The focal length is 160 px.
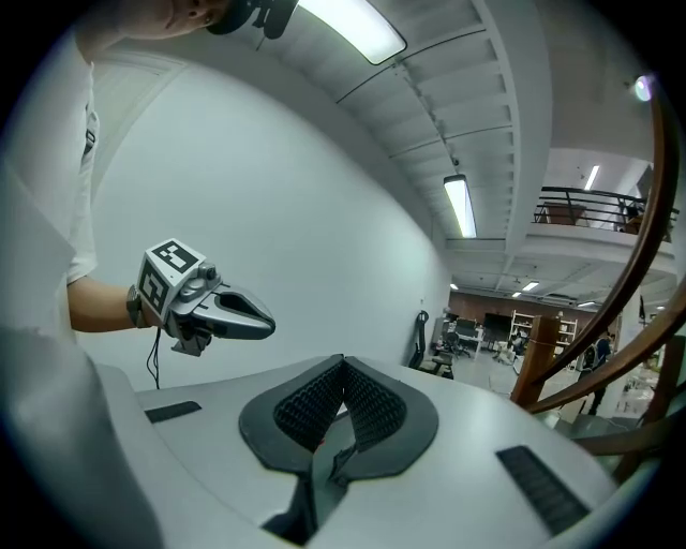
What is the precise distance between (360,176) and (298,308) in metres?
1.046

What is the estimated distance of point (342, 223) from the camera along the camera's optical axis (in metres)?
1.047

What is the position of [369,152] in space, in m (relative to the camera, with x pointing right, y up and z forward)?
(0.217, 1.038, 1.157)

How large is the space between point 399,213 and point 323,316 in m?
1.231

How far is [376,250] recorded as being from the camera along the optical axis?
1.321 meters

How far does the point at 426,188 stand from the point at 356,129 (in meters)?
1.103

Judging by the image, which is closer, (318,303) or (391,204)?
(318,303)

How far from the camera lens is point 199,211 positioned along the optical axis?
516mm

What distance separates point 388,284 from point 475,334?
4921 mm

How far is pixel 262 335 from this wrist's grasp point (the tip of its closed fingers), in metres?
0.133

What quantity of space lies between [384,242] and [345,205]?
519 mm

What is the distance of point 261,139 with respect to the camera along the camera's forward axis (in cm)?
62.3

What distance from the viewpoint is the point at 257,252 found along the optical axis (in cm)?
71.5

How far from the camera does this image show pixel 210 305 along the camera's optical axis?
6.81 inches

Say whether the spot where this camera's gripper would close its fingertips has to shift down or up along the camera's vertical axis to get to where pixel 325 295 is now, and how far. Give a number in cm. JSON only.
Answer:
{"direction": "down", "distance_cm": 7.1}

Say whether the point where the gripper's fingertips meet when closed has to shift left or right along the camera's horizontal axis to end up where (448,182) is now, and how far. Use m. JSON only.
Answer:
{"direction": "right", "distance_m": 0.862}

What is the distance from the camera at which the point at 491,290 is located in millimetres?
4633

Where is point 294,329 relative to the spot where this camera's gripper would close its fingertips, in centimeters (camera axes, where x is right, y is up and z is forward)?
(-27.8, -25.9, 78.1)

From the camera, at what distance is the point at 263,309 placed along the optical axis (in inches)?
8.59

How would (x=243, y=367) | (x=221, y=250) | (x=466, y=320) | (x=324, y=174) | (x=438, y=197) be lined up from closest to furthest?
(x=221, y=250)
(x=243, y=367)
(x=324, y=174)
(x=438, y=197)
(x=466, y=320)

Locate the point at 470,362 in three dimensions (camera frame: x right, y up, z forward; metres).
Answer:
(3.684, -2.537, 3.647)

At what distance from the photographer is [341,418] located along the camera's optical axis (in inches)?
49.32

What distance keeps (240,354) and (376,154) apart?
176.1 cm

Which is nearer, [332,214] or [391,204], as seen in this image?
[332,214]

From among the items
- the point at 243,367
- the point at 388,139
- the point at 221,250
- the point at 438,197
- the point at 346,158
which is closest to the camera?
the point at 221,250

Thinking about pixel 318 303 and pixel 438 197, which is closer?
pixel 318 303

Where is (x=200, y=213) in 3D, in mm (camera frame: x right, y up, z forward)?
(-596, 260, 520)
